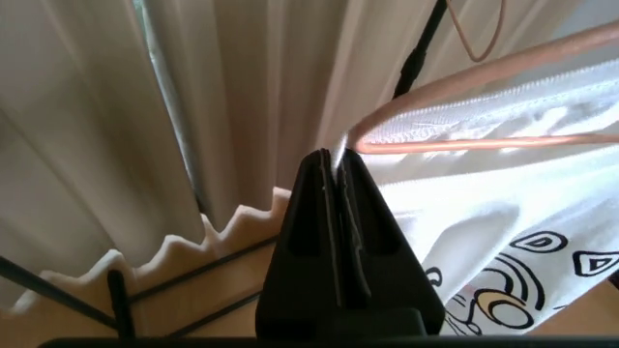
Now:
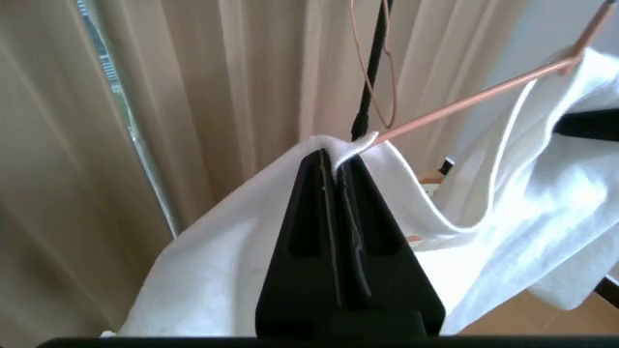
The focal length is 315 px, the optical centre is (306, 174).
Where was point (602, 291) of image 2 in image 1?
[618, 281]
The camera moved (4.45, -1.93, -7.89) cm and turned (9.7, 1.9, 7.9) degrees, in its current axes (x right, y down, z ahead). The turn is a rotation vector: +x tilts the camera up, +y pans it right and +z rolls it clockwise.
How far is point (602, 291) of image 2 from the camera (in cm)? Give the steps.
In image 1: (618, 281)
Lens distortion: small
Corrected for the turn = (618, 281) rotated by (-9.7, -1.9, -7.9) degrees = (632, 294)
Disparity in x = 632 - 602 = 30 px
Pixels from centre = 632 - 306 = 326 px
Depth = (focal length · move right - pixels from centre · move ahead) / disparity = (315 · 4.45 - 326 · (-7.89)) / 30 = (1401.75 - (-2572.14)) / 30 = 3973.89 / 30 = 132.5 cm
